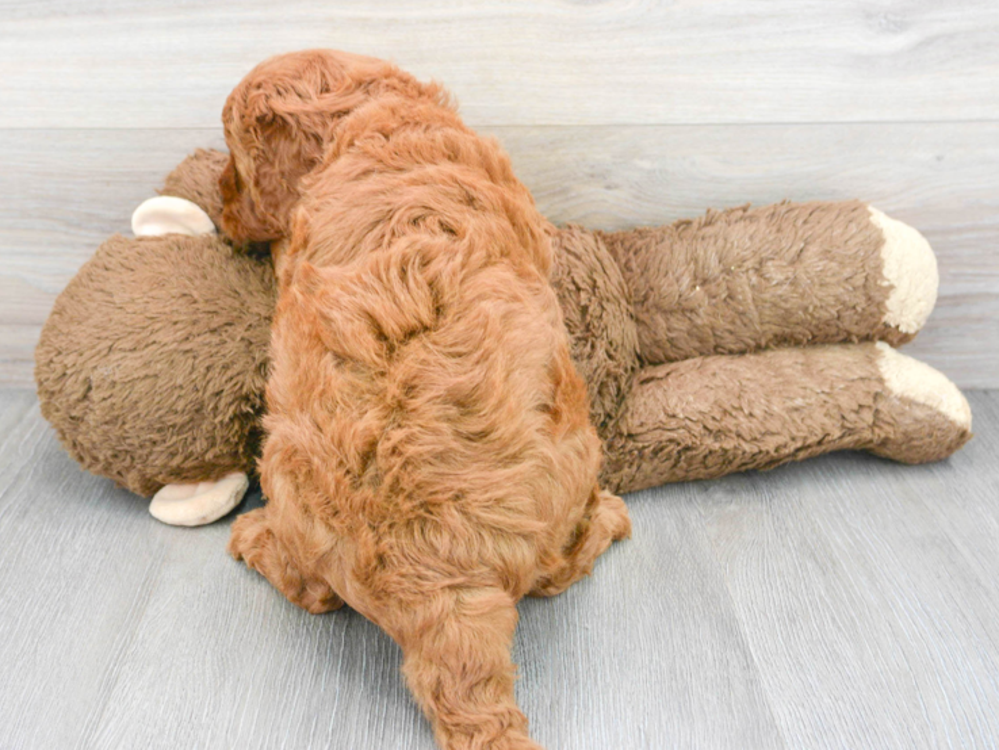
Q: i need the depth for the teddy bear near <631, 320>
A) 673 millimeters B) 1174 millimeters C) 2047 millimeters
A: A)
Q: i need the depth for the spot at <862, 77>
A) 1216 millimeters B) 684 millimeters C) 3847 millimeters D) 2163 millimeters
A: B)
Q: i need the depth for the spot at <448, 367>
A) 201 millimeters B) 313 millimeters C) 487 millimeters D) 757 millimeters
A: C)
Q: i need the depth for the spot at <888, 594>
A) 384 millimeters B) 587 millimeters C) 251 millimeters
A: B)
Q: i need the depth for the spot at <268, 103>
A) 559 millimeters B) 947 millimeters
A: A)
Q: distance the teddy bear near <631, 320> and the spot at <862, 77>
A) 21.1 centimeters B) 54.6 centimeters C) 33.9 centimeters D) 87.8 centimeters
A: A)
